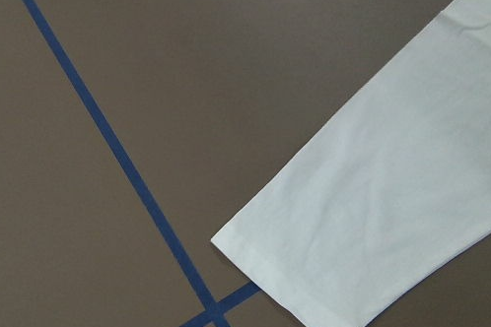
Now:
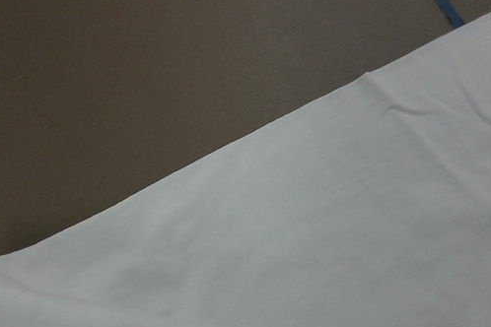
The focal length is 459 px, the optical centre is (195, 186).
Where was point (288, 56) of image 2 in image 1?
[387, 13]
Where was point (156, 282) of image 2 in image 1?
[357, 166]
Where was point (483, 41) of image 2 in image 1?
out of view
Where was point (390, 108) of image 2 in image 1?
[462, 29]
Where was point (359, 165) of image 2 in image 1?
[452, 71]
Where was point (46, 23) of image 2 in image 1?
[233, 35]
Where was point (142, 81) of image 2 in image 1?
[305, 55]
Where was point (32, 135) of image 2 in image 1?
[256, 105]
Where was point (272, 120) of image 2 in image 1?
[391, 57]
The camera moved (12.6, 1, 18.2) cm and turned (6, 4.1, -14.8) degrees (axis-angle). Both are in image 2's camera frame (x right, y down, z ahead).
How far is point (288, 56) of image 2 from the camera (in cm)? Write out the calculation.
Same point in image 1: (387, 13)
Lens distortion: small
With the camera's turn undone = (387, 13) rotated by (-6, -4.1, 14.8) degrees = (375, 117)
Parallax in x = 375 − 288 = 87 px
Pixels from centre = 375 − 195 = 180 px
Depth = (focal length × move right − pixels from centre × move ahead) ÷ parallax = (459 × 12.6 − 180 × 18.2) ÷ 87 = (5783.4 − 3276) ÷ 87 = 2507.4 ÷ 87 = 28.8 cm
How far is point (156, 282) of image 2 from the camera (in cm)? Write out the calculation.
Same point in image 1: (357, 166)
Lens distortion: small
With the camera's turn undone = (357, 166) rotated by (-6, -4.1, 14.8) degrees = (316, 251)
Parallax in x = 316 − 156 = 160 px
Pixels from centre = 316 − 195 = 121 px
Depth = (focal length × move right − pixels from centre × move ahead) ÷ parallax = (459 × 12.6 − 121 × 18.2) ÷ 160 = (5783.4 − 2202.2) ÷ 160 = 3581.2 ÷ 160 = 22.4 cm
